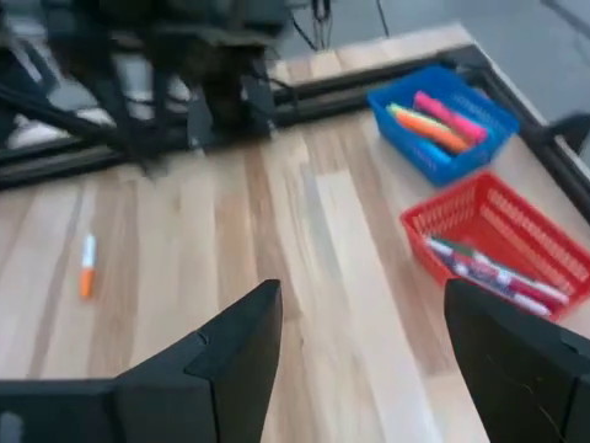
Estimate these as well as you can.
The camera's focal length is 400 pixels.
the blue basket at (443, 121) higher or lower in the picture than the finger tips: higher
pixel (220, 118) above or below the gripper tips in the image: above
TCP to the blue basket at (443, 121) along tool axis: 16.6 inches
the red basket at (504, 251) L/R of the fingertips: right
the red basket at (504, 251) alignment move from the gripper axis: 6.9 inches right, then 4.5 inches down
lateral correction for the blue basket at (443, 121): right
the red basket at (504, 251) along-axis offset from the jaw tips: 10.9 inches
